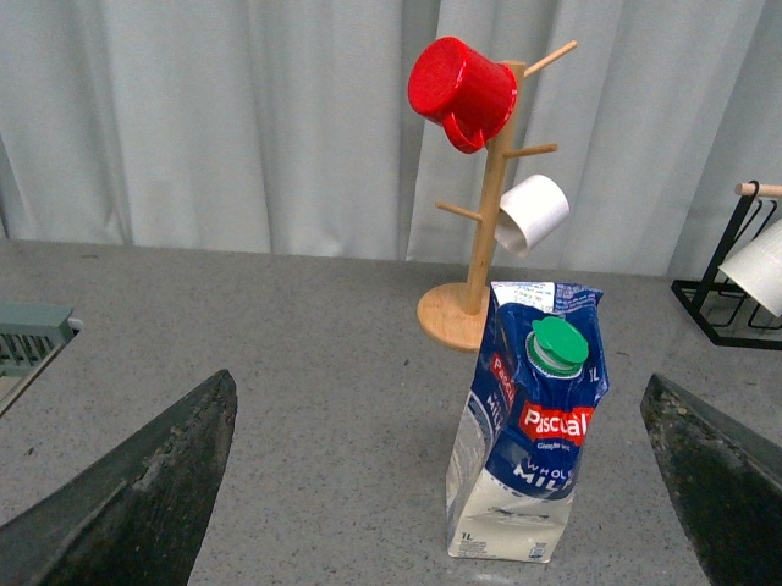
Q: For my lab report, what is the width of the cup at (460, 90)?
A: ~9.1 centimetres
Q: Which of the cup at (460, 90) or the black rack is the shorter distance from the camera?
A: The cup
